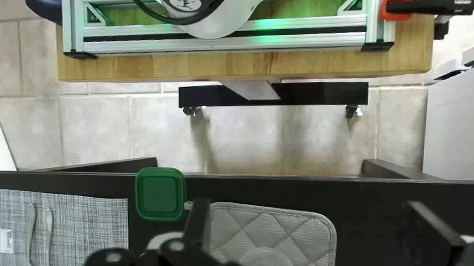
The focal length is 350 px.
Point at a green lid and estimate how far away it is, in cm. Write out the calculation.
Location: (159, 181)
Edge pixels: (160, 167), (160, 221)
Apparent span = 221 - 167 = 54 px
Physical span: about 9.0 cm
Distance = focal length * physical span / apparent span = 350 * 9.0 / 54 = 58.3 cm
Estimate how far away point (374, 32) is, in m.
0.484
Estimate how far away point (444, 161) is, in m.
1.019
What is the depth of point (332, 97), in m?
1.096
